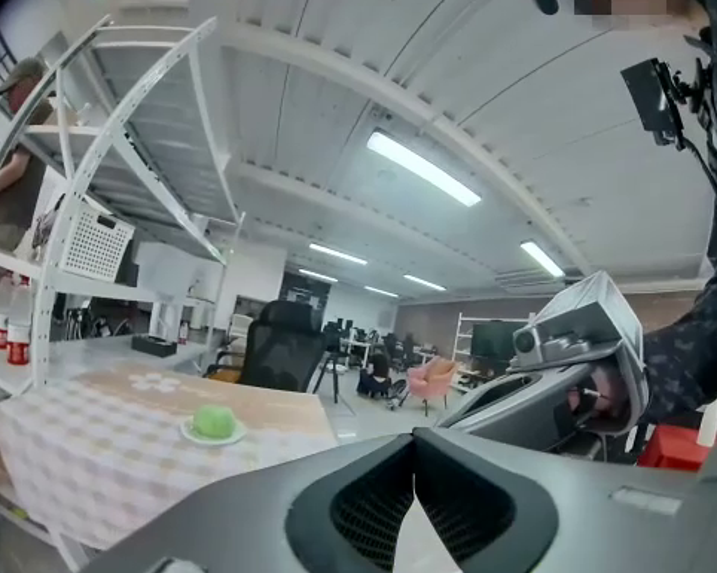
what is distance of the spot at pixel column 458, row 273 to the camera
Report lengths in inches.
189.2 inches.
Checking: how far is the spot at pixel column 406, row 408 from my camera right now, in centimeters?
304.7 centimeters.
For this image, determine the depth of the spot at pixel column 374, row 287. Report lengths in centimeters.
560.2 centimeters.
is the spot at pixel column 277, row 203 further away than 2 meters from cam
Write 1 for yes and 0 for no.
1
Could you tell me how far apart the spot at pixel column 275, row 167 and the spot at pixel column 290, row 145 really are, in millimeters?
570 millimeters.
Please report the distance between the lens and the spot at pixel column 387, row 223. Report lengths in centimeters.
358.0 centimeters.
